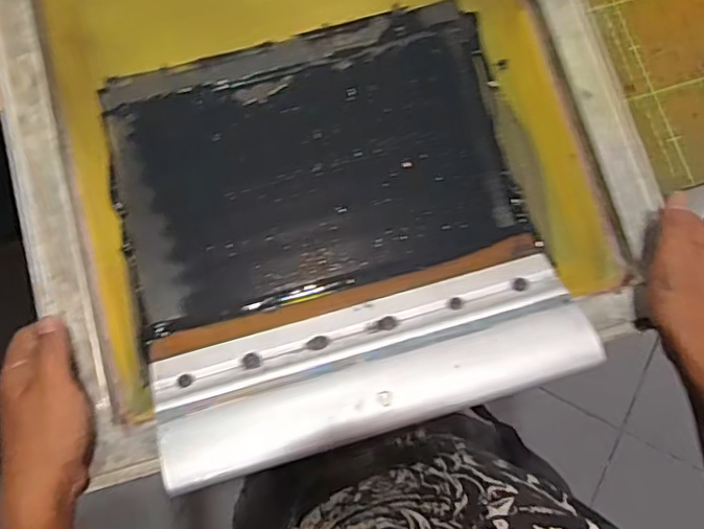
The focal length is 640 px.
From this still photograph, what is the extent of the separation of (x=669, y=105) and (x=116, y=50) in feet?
1.70

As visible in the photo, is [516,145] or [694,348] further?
[516,145]

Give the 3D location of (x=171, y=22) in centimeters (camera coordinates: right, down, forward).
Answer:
(-15.1, -20.3, 53.7)

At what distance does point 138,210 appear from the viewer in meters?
0.49

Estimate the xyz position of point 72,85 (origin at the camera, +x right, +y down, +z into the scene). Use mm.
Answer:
(-226, -145, 517)

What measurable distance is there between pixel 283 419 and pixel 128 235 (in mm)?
192

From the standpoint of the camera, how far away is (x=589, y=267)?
50.9 cm

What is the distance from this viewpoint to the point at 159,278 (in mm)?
483

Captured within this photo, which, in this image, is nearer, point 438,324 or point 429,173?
point 438,324

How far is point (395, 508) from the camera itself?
1.264 ft

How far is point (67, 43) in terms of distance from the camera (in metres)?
0.53

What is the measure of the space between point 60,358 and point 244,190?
0.600ft

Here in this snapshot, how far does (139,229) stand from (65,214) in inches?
2.08

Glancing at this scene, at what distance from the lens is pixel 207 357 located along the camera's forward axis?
1.494ft

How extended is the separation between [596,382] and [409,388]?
1.10 meters

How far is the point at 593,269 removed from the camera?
0.51m

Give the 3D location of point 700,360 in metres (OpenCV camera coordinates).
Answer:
(0.231, 0.063, 0.425)

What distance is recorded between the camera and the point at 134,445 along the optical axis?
441 millimetres

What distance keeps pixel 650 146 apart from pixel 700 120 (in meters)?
0.06

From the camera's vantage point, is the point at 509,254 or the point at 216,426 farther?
the point at 509,254

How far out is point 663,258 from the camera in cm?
43.8
